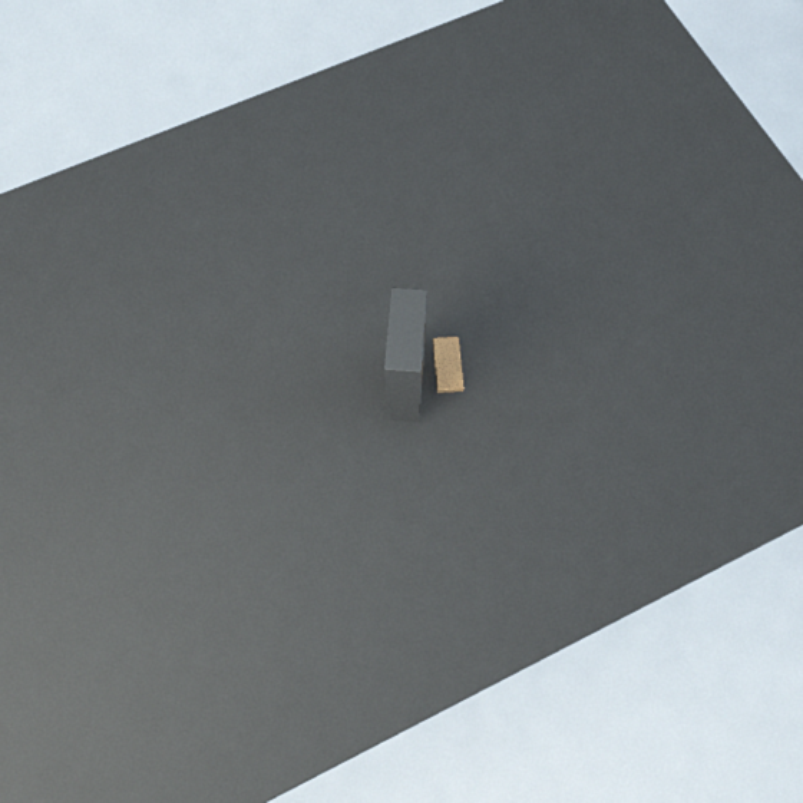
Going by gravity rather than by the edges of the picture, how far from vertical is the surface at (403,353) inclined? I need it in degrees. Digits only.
90
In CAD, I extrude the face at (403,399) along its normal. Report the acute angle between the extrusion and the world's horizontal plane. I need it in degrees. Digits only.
0
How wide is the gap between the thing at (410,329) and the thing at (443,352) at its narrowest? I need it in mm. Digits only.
10
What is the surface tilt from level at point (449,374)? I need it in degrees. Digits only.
0
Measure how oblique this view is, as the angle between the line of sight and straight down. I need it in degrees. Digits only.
18
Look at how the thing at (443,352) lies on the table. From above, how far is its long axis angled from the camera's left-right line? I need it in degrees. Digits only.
86
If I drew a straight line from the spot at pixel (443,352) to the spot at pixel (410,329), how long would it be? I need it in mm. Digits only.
151
